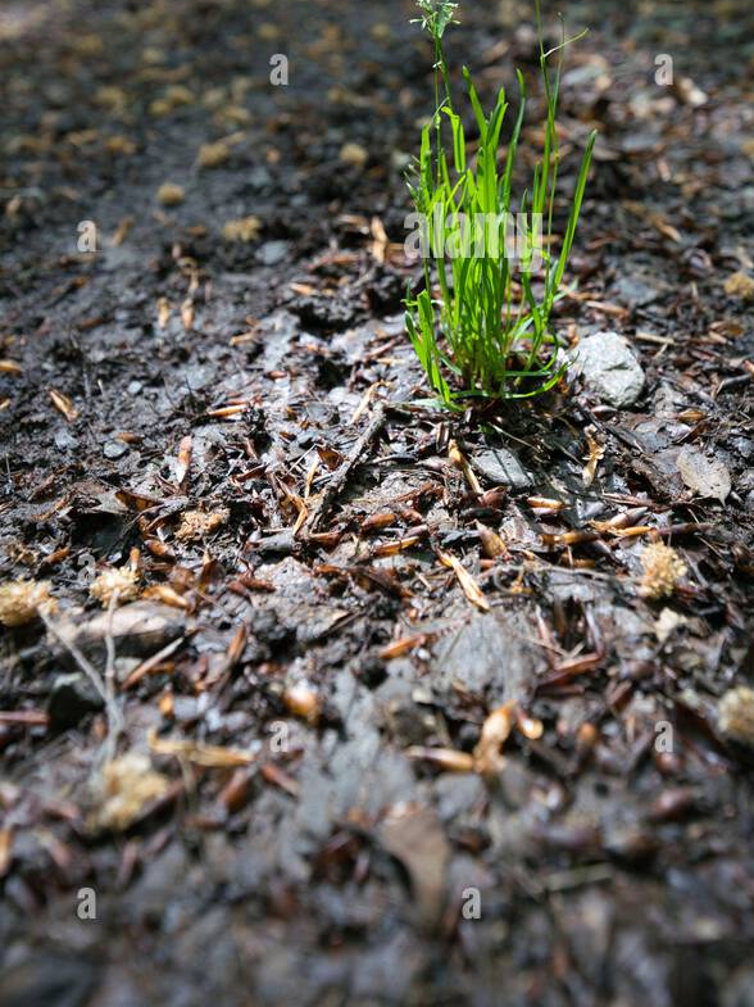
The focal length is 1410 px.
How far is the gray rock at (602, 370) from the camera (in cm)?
38.6
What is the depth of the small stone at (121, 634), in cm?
31.3
